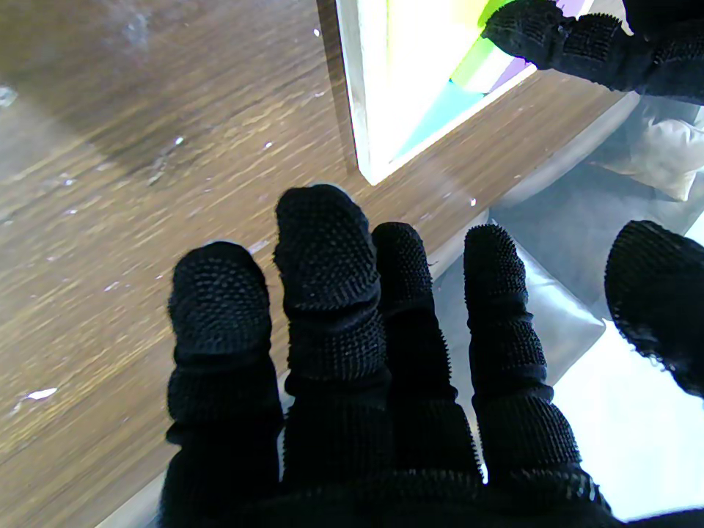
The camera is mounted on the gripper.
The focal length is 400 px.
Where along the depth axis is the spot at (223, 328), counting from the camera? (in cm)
Measured from the camera, the spot at (223, 328) is 8 cm away.

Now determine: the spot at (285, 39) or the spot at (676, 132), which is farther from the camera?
Measured from the camera, the farther of the spot at (285, 39) and the spot at (676, 132) is the spot at (676, 132).

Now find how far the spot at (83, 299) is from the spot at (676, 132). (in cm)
The spot at (676, 132) and the spot at (83, 299) are 78 cm apart.

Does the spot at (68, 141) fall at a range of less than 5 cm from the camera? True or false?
False

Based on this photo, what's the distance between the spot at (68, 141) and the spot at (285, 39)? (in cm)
A string stretched from the spot at (68, 141) to the spot at (285, 39) would measure 6 cm.

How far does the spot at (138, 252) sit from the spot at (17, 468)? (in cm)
The real-world distance between the spot at (17, 468) and the spot at (138, 252) is approximately 15 cm.

